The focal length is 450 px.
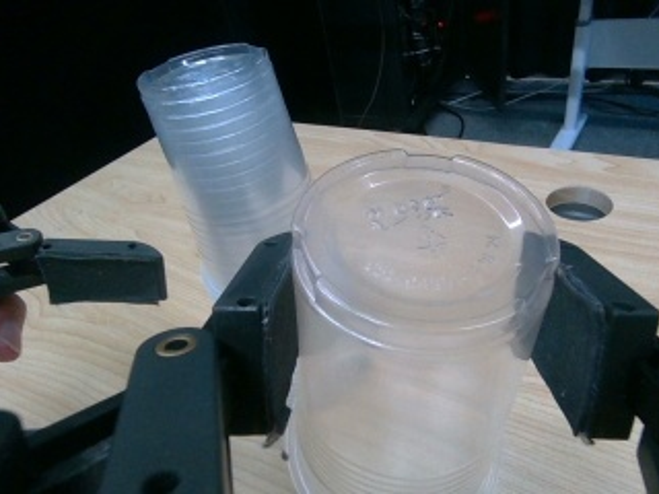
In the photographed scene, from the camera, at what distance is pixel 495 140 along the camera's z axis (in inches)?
64.91

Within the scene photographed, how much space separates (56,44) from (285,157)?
1061 millimetres

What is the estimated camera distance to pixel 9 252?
0.522 ft

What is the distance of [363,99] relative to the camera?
1.573 m

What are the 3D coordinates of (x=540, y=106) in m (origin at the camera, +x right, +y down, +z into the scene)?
(0.879, -0.588, 1.788)

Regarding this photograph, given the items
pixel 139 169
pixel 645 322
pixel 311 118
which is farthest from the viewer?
pixel 311 118

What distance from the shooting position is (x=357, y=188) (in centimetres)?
9.2

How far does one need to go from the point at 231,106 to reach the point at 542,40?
84.23 inches

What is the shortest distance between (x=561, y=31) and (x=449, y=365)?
86.68 inches

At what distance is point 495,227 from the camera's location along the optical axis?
8.4 cm

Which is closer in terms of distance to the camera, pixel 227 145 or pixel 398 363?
pixel 398 363

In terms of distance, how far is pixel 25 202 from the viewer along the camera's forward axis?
102.3cm

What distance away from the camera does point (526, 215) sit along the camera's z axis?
8.4cm

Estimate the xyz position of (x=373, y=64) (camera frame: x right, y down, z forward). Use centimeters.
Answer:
(15.0, -60.9, 148.5)

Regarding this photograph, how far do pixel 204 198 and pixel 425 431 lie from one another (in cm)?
13.1

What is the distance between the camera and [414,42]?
68.01 inches

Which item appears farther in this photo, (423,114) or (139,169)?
(423,114)
